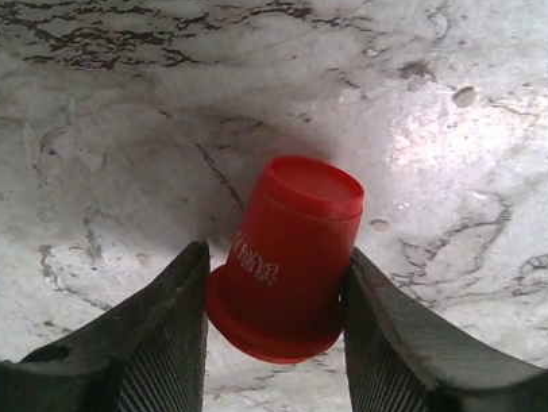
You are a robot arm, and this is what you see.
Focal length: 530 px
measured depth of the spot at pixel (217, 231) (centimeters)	14.8
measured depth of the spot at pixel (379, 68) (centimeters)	11.8
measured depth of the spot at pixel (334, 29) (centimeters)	11.3
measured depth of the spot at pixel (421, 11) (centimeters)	11.0
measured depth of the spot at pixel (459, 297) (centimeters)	15.9
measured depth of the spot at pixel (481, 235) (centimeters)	14.4
